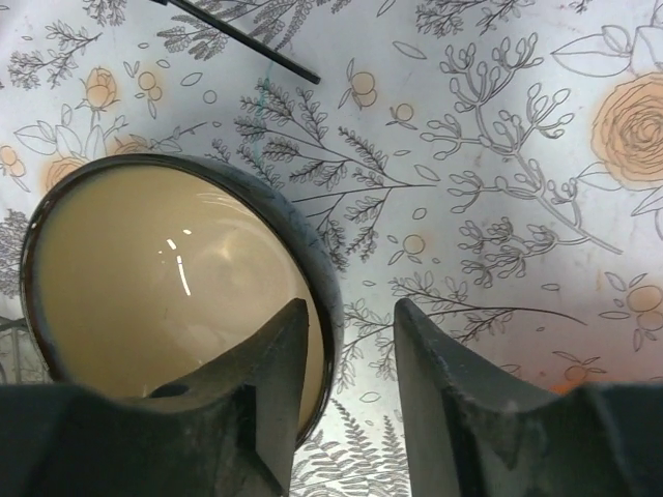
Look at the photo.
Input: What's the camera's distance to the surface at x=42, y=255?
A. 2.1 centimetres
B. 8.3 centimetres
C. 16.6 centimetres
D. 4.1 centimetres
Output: C. 16.6 centimetres
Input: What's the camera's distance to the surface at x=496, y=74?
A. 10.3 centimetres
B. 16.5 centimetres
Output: B. 16.5 centimetres
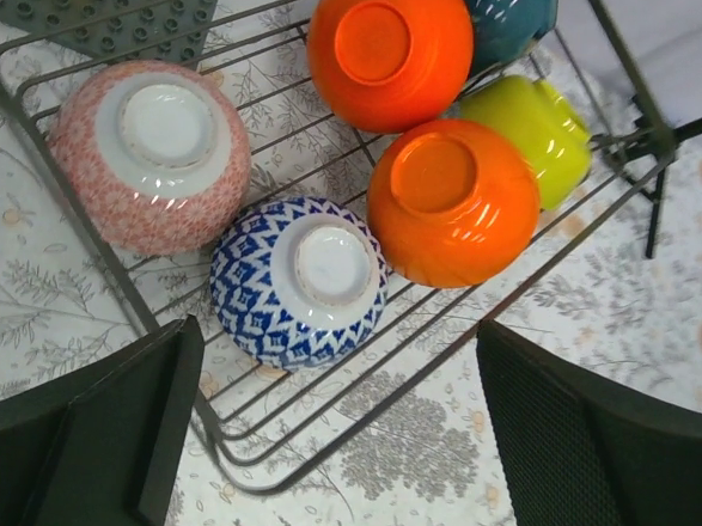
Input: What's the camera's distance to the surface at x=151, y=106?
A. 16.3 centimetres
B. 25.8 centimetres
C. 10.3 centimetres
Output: B. 25.8 centimetres
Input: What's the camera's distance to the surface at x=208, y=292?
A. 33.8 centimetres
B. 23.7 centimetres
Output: A. 33.8 centimetres
